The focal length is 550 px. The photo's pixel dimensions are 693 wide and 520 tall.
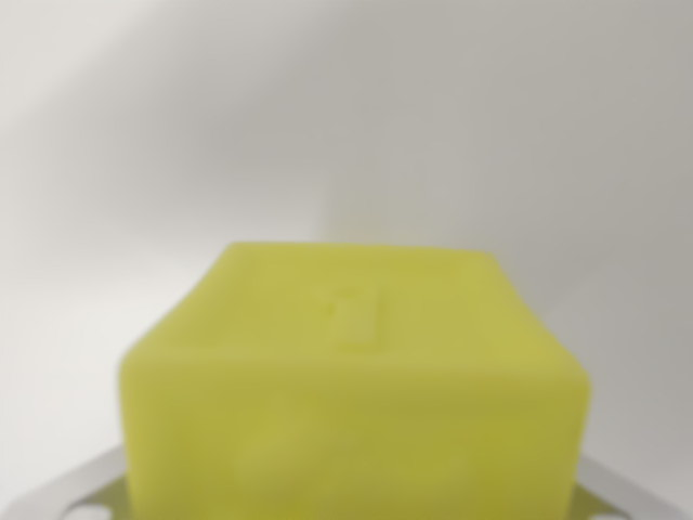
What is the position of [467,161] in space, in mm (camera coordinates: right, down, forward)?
(30, -26, 145)

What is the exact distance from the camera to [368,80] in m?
0.140

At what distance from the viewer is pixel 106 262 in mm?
155

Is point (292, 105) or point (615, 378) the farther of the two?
point (615, 378)

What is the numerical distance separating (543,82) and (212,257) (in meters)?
0.099

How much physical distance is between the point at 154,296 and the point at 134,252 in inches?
0.53

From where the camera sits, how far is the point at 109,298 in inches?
6.22

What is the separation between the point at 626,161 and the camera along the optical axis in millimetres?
145

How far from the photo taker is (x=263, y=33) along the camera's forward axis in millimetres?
137

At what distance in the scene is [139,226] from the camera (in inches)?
5.98

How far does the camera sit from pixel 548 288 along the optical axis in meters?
0.155

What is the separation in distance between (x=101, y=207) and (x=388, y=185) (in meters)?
0.078

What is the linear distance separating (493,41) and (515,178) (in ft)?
0.114

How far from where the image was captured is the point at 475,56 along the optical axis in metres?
0.138

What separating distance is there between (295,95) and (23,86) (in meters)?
0.070

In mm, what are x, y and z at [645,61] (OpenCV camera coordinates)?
(72, -50, 137)

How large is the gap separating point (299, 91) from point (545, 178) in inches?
2.69

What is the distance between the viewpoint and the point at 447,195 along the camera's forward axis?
14.8cm

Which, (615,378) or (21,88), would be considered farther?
(615,378)

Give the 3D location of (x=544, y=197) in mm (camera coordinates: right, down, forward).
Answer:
(51, -17, 148)
